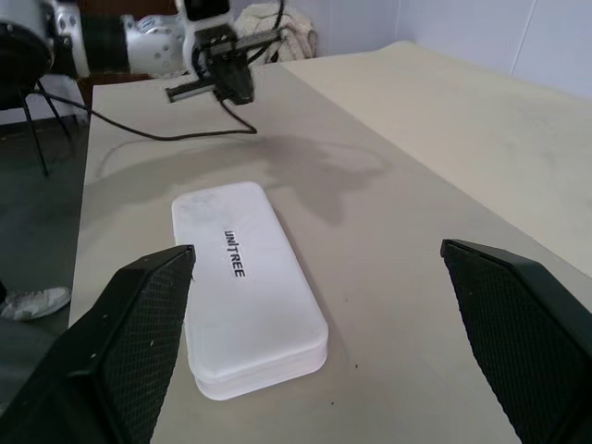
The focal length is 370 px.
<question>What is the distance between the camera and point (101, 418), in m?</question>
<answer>0.058 metres</answer>
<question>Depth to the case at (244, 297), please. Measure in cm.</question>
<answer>25.5 centimetres</answer>
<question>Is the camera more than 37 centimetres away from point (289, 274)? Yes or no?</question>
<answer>No</answer>
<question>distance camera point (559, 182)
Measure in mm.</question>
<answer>412 millimetres</answer>
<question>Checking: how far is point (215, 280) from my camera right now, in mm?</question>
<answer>270 millimetres</answer>
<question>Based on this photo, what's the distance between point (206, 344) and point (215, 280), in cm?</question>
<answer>5.5 centimetres</answer>
